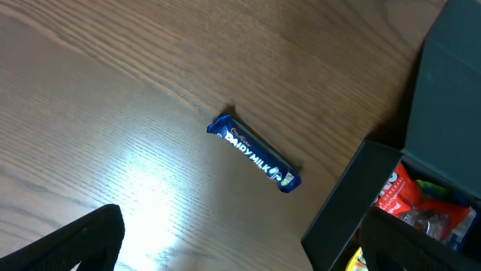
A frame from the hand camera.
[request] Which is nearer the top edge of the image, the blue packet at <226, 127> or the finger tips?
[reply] the blue packet at <226, 127>
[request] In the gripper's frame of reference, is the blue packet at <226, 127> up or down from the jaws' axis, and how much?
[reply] down 7.4 centimetres
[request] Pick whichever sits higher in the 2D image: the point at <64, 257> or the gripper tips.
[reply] the gripper tips
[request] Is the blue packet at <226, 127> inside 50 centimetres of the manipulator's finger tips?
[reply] yep
